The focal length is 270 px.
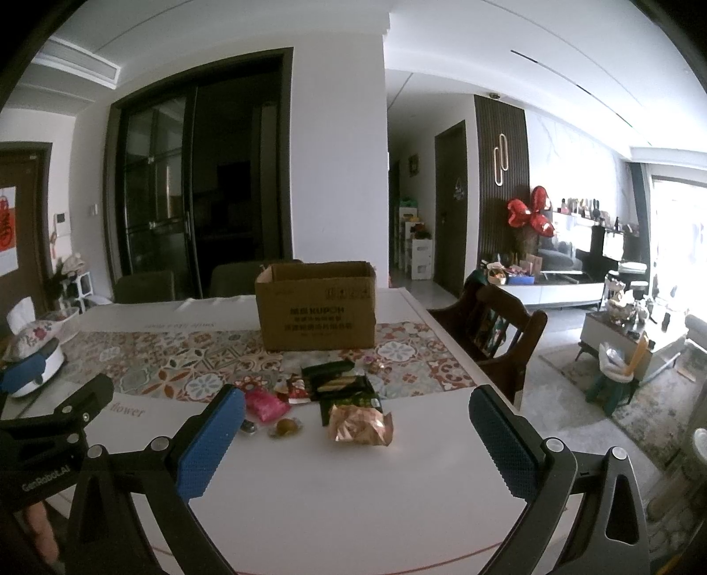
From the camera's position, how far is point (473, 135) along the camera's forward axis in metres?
2.235

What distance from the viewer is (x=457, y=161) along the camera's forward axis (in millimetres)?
2743

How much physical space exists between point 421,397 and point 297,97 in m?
1.736

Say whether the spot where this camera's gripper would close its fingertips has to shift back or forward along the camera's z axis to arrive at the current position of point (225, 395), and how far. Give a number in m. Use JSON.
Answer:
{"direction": "back", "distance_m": 0.036}

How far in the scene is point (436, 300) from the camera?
10.121ft

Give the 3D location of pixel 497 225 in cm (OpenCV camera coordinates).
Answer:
(143.7, -81.5, 246.1)

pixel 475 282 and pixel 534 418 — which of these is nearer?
pixel 475 282

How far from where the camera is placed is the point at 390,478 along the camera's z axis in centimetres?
26.1

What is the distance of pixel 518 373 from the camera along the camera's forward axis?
1.724ft

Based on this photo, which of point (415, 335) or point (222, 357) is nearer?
point (222, 357)

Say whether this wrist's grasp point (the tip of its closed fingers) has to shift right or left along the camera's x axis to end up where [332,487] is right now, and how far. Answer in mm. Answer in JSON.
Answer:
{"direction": "left", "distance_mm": 29}

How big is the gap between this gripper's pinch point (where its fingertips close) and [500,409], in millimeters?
68

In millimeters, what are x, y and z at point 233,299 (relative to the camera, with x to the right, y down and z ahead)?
(-433, -17, 877)

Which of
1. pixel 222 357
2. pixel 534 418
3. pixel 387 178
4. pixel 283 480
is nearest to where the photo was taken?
pixel 283 480

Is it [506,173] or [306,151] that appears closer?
[306,151]

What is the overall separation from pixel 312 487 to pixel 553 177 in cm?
352.4

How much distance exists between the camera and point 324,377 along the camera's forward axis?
1.403ft

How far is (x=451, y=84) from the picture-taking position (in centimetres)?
187.0

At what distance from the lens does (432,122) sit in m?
3.009

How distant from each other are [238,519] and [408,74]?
2.863 m

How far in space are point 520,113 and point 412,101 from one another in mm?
1245

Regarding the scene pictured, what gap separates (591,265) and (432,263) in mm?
2328

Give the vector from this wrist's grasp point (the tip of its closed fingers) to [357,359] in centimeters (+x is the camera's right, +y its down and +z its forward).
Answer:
(-0.2, 6.8, 38.3)

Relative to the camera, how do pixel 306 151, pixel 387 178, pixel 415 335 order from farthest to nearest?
pixel 387 178
pixel 306 151
pixel 415 335

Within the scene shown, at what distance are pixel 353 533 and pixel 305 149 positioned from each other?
1.707 meters

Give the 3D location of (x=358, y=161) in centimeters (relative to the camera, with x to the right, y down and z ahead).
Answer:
(0.1, -86.2, 148.8)

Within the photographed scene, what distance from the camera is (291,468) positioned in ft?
0.893
